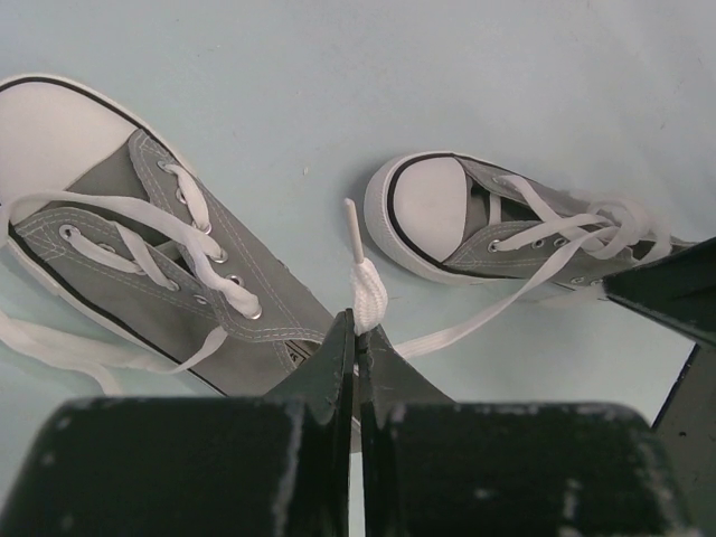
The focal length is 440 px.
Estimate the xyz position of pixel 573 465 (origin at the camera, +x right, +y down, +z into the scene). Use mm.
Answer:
(15, 14, 31)

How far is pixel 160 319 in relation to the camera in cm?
21.7

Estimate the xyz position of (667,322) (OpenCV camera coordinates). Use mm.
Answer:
(173, 29, 245)

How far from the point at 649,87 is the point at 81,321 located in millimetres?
508

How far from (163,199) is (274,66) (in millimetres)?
131

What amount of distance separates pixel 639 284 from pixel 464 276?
103 mm

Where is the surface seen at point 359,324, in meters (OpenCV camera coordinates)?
(-0.001, 0.016, 0.132)

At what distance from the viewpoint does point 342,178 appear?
292 millimetres

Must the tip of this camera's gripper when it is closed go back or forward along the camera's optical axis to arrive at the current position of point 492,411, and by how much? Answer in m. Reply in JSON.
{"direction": "back", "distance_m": 0.115}

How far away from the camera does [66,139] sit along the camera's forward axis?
0.654 ft

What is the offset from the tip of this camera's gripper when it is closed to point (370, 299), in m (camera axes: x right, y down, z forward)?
(0.005, -0.009, -0.011)

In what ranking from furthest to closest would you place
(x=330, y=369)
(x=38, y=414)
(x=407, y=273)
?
(x=407, y=273), (x=38, y=414), (x=330, y=369)

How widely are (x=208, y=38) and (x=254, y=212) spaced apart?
11.0 centimetres

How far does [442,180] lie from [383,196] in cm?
4.1

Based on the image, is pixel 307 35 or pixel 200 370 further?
pixel 307 35

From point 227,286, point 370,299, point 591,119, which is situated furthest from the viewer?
point 591,119

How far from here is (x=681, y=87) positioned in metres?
0.43

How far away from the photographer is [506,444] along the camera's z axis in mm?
32

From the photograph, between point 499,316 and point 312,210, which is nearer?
point 312,210

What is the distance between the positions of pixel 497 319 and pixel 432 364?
0.211 ft

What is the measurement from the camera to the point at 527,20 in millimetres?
365

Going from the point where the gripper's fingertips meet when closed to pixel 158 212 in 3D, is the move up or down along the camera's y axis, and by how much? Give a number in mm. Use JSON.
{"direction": "up", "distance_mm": 44}

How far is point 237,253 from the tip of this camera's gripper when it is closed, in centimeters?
9.1

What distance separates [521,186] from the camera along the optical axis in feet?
0.91

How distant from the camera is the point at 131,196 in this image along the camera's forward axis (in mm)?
200

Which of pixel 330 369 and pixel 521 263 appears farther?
pixel 521 263

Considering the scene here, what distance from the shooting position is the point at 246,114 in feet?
0.89
